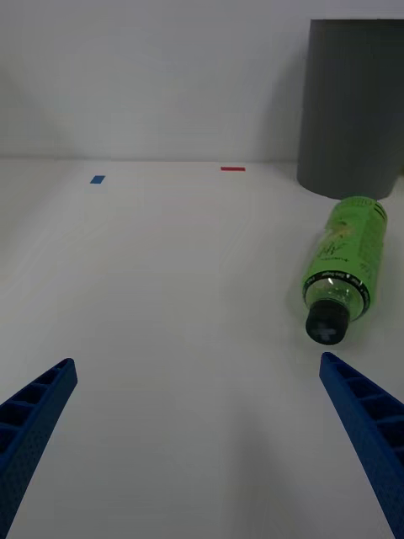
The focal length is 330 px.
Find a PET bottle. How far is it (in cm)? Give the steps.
Pixel: (348, 262)
Opposite edges: (310, 264), (377, 277)
Apparent size = sqrt((377 - 310)^2 + (277 - 264)^2) = 68 px
Actual size ≈ 5.7 cm
Distance = focal length * actual size / apparent size = 330 * 5.7 / 68 = 27.7 cm
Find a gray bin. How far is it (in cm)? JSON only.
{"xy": [353, 105], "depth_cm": 43.6}
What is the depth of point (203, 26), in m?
0.524
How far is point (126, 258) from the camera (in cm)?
38.5
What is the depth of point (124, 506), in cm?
18.8
